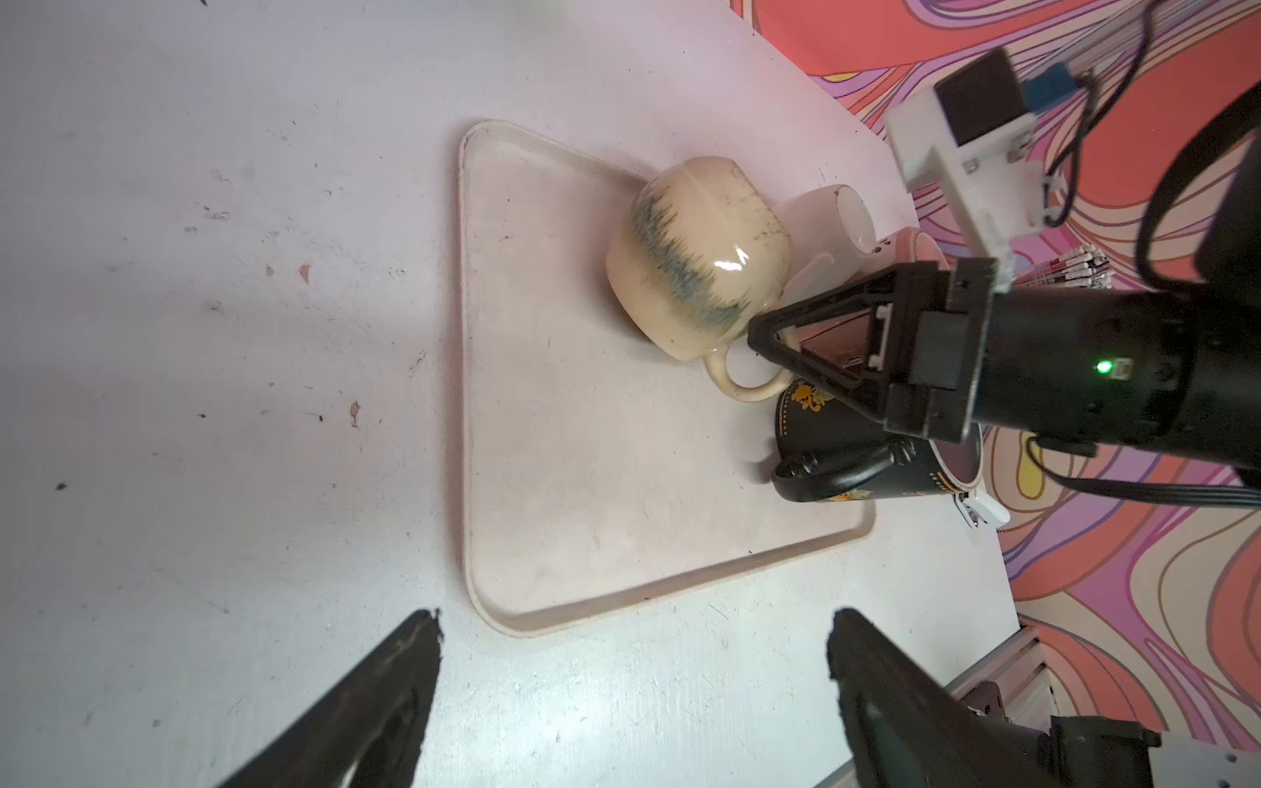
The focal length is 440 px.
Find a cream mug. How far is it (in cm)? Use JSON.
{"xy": [698, 250], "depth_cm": 23.0}
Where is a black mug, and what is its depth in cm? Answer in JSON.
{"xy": [829, 450], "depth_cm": 33.1}
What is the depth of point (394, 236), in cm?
22.4
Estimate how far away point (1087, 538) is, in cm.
58.7
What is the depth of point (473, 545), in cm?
21.1
